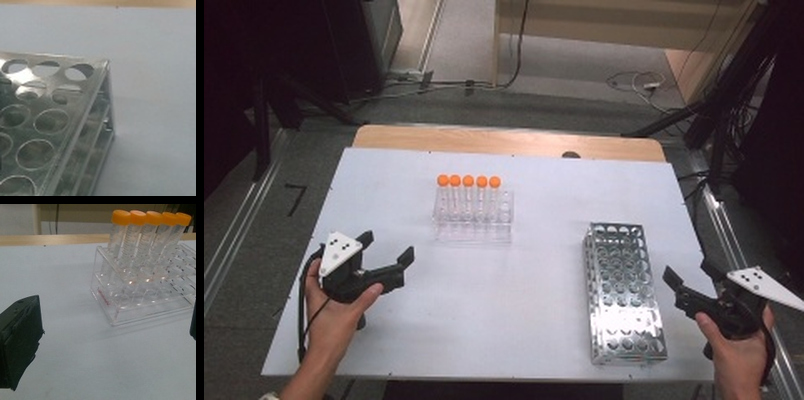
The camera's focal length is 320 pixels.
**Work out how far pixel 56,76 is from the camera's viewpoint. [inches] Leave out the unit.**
8.1

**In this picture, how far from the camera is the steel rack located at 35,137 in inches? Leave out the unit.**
6.5

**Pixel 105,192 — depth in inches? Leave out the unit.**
8.7

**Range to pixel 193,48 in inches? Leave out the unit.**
13.8

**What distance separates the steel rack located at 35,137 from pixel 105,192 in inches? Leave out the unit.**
3.3

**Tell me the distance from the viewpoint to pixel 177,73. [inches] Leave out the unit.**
12.5

